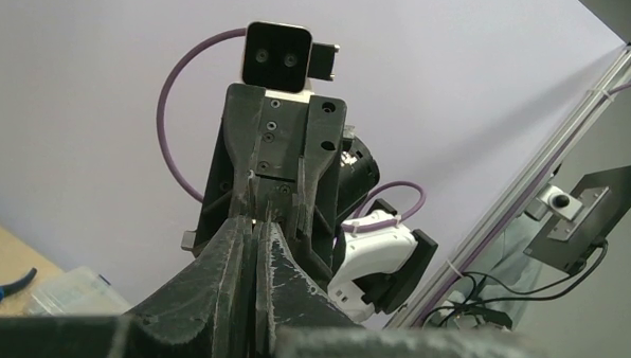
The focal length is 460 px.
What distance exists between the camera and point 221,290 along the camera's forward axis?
8.6 cm

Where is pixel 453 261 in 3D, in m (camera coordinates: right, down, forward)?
(0.247, 0.147, 0.852)

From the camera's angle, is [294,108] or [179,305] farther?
[294,108]

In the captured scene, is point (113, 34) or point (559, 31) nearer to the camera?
point (113, 34)

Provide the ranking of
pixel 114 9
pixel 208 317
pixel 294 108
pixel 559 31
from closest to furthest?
pixel 208 317 → pixel 294 108 → pixel 114 9 → pixel 559 31

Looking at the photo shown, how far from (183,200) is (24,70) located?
36.1cm

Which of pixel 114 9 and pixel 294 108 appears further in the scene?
pixel 114 9

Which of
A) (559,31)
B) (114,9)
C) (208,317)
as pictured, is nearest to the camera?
(208,317)

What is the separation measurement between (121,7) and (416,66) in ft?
1.711

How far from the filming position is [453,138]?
82.4cm

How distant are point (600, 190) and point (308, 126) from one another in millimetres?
743

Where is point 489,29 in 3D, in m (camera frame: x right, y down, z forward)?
(0.299, -0.260, 0.798)

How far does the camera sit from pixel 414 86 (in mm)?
804

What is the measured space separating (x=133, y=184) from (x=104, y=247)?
131 mm

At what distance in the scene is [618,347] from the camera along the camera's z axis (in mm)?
2813

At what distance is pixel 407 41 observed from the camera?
790 mm

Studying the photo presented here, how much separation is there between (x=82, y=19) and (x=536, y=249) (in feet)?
2.979

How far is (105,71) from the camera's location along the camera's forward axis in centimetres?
75.8

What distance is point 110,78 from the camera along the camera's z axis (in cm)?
76.1

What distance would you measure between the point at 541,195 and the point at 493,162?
0.106 meters

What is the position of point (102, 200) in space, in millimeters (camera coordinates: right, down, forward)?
(-387, 40, 795)

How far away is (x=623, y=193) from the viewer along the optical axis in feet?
2.461

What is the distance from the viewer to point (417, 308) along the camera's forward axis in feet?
2.757
